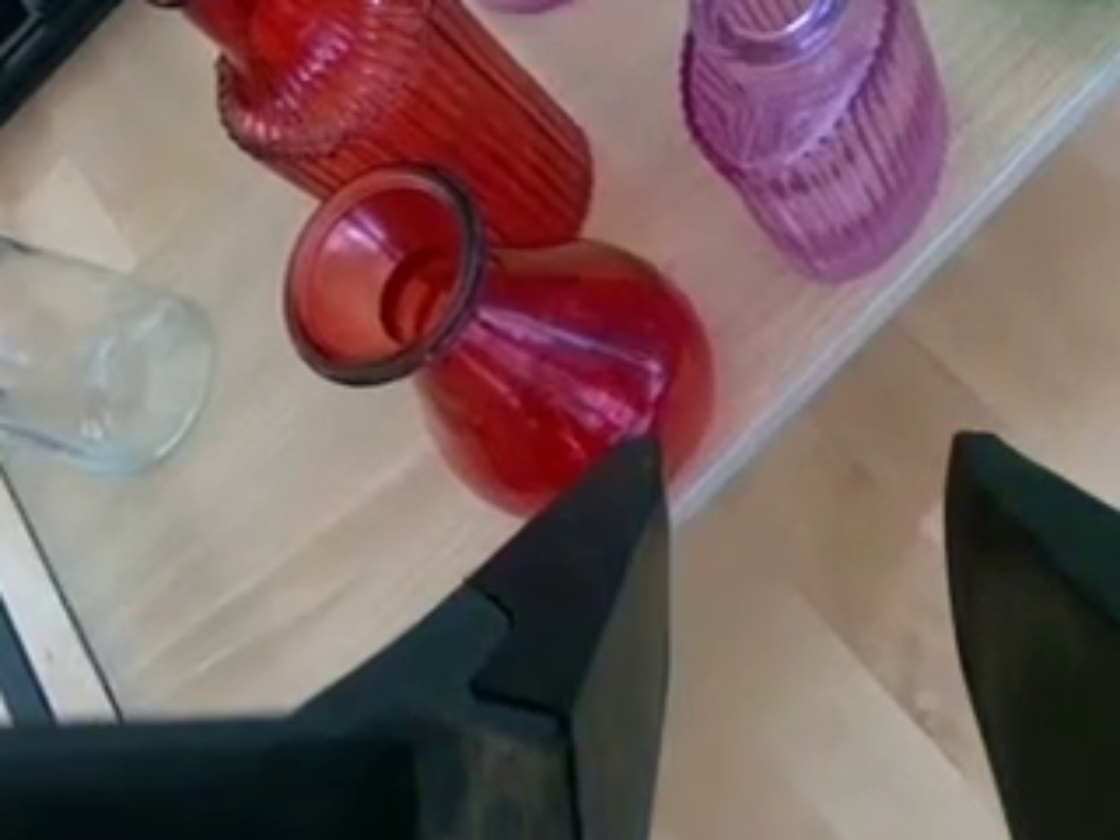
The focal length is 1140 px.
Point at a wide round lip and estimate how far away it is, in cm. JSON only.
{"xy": [379, 372], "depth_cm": 19.9}
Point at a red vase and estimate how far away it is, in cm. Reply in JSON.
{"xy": [551, 344], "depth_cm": 23.2}
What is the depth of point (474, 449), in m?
0.25
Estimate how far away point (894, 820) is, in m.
0.38
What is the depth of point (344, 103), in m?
0.24
